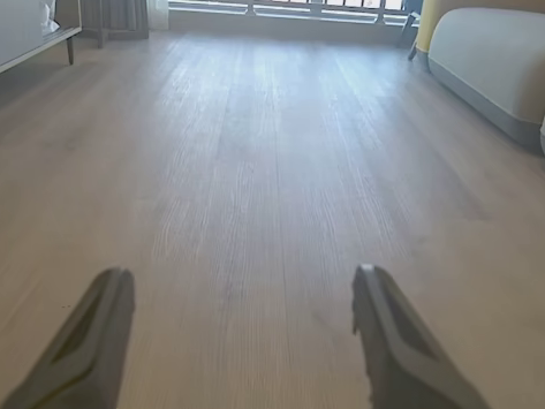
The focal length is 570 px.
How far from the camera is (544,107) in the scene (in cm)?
172.9

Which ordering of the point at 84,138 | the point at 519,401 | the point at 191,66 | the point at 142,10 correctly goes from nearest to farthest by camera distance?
the point at 519,401
the point at 84,138
the point at 191,66
the point at 142,10

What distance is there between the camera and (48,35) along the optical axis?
7.090ft

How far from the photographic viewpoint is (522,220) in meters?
1.389

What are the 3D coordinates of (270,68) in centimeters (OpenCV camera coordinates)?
(-1.4, -63.1, 265.3)

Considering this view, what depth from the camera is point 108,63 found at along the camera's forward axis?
2554 millimetres

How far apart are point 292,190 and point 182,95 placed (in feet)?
2.990

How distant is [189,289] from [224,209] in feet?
1.084

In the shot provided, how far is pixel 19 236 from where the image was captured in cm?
115.5

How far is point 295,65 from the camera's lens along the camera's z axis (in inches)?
107.46

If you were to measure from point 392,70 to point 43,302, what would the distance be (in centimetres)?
220.2

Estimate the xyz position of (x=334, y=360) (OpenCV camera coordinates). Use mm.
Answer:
(97, 245, 889)

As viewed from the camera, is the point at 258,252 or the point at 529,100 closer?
the point at 258,252

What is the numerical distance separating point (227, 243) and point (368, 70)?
179.6 cm

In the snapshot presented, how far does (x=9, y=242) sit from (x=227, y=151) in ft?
2.287

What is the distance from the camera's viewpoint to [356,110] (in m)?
2.116

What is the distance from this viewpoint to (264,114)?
6.526ft

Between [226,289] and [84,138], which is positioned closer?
[226,289]

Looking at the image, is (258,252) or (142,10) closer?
(258,252)

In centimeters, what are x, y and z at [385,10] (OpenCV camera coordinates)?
(68.0, -117.4, 347.5)

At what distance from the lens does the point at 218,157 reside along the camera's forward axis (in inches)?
63.72

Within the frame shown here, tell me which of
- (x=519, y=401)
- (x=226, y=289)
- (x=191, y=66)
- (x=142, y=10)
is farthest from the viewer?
(x=142, y=10)

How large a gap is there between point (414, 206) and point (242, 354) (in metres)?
0.696
